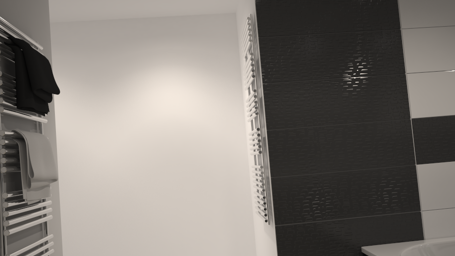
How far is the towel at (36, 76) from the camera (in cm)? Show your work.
Edges: (28, 43), (40, 114)
Actual span: about 31.4 cm
Span in the image = sqrt((40 - 28)^2 + (114 - 43)^2) = 72 px
Focal length: about 440 px
Distance from the camera = focal length * actual span / span in the image = 440 * 31.4 / 72 = 191.9 cm
